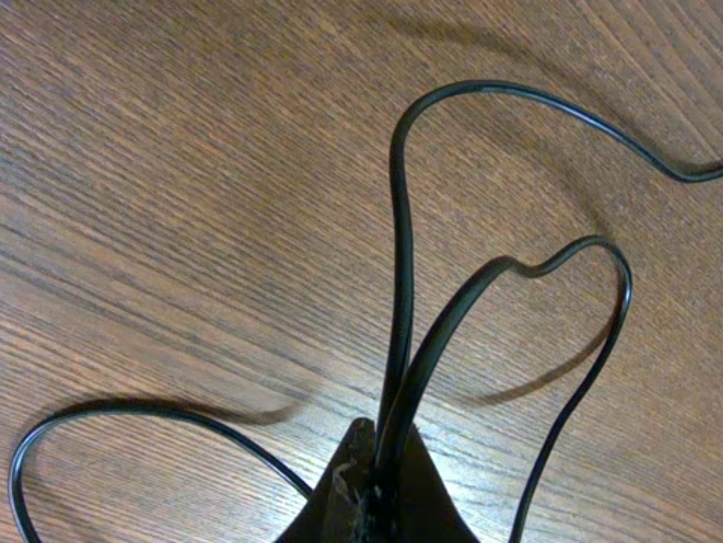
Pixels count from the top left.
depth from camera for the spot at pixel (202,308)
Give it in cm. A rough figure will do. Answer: about 16 cm
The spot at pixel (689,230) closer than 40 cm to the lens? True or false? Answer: true
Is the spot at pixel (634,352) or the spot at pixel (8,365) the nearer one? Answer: the spot at pixel (8,365)
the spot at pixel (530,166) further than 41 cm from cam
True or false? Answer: false
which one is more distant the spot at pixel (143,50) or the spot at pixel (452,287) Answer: the spot at pixel (452,287)
